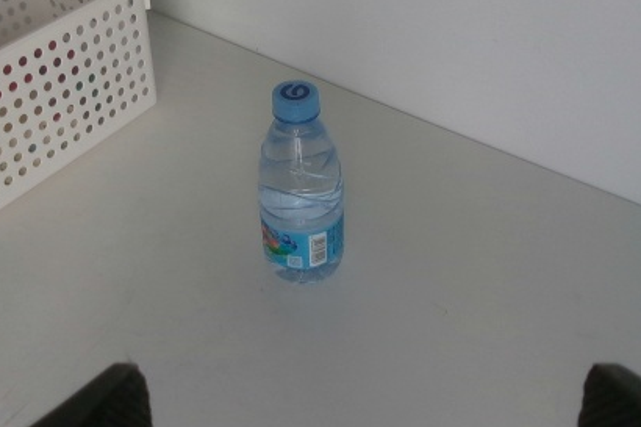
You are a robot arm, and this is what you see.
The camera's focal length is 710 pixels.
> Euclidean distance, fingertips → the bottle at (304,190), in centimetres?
36.7
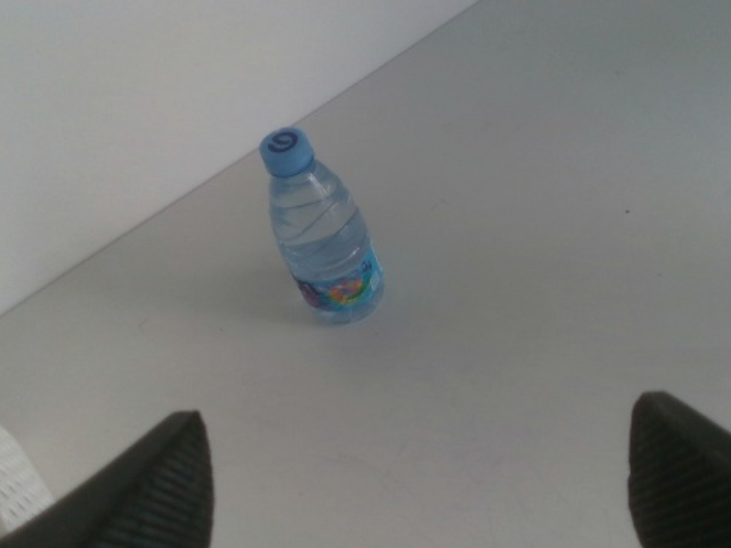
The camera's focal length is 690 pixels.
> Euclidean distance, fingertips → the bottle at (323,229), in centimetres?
35.7
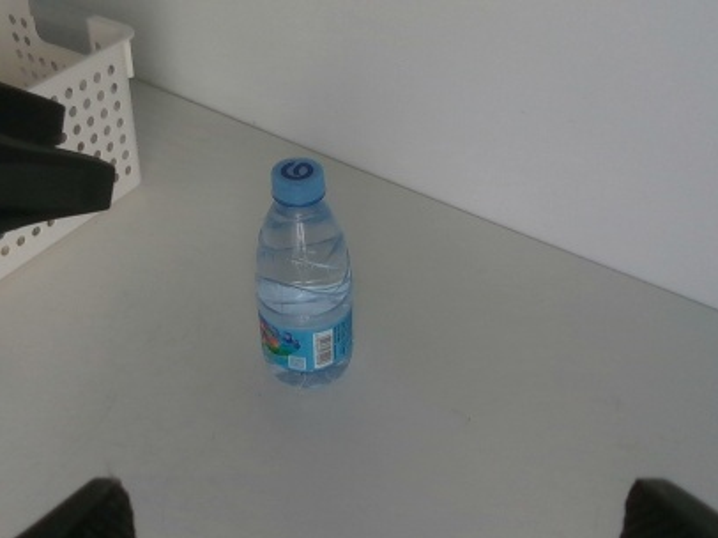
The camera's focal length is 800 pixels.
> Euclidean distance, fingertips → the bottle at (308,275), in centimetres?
36.9
